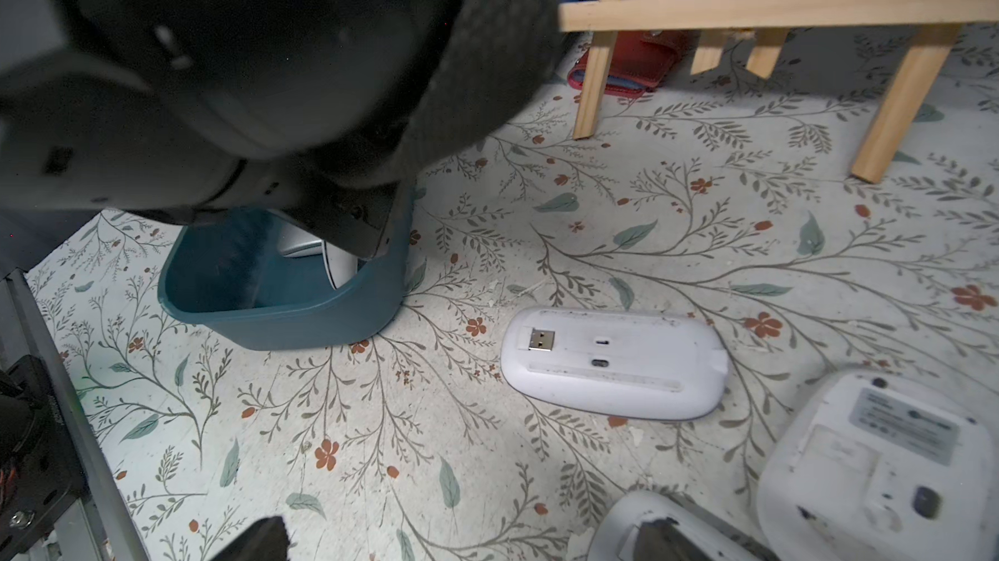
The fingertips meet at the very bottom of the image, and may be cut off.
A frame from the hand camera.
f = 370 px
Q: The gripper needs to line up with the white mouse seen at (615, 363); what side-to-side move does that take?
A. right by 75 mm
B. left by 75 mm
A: A. right by 75 mm
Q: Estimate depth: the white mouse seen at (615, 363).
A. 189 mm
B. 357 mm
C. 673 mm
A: A. 189 mm
